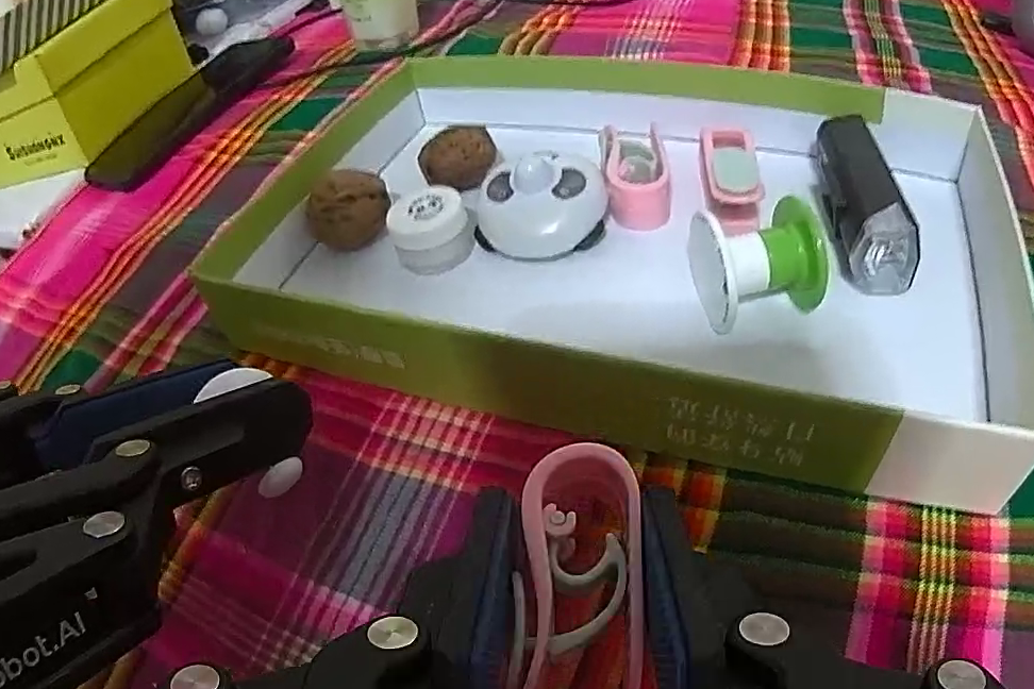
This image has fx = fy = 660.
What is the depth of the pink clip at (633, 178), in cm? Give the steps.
Physical size ≈ 2.2 cm
Edges: (604, 181), (669, 175)
Apparent size = √((669 − 604)² + (181 − 175)²) = 65 px
Depth = focal length × physical size / apparent size = 660 × 2.2 / 65 = 22.3 cm
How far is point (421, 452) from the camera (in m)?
0.172
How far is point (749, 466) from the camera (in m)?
0.151
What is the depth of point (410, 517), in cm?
16.0
